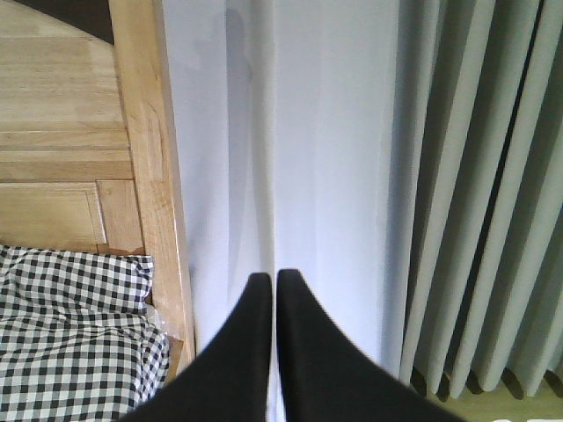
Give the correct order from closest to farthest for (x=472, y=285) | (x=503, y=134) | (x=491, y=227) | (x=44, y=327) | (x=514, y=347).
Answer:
(x=44, y=327) < (x=503, y=134) < (x=491, y=227) < (x=472, y=285) < (x=514, y=347)

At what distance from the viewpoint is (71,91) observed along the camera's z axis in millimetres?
678

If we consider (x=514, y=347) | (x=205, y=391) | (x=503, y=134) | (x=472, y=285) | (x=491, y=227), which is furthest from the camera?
(x=514, y=347)

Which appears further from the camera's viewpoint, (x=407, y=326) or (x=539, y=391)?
(x=539, y=391)

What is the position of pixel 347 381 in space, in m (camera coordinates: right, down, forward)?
(0.012, 0.030, 0.069)

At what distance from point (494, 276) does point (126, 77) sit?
2.977 ft

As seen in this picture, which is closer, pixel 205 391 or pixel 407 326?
pixel 205 391

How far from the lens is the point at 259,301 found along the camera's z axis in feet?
0.32

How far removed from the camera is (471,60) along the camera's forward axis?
838 millimetres

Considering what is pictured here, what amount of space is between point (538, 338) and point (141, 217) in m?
1.05

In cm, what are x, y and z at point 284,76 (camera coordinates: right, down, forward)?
(2.1, -19.9, 75.0)

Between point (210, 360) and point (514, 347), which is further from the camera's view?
point (514, 347)

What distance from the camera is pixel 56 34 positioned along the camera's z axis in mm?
646

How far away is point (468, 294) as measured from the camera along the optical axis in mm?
1081

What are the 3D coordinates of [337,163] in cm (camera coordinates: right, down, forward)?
(12.4, -5.6, 82.8)

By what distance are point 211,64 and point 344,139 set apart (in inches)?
10.96

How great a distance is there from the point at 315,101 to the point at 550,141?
0.53 metres

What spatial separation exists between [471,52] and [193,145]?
555 millimetres

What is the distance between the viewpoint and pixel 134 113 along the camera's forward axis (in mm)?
680

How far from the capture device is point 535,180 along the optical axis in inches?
38.38

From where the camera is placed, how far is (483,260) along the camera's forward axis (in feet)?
3.31

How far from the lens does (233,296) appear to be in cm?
92.1

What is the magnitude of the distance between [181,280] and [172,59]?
0.40 metres
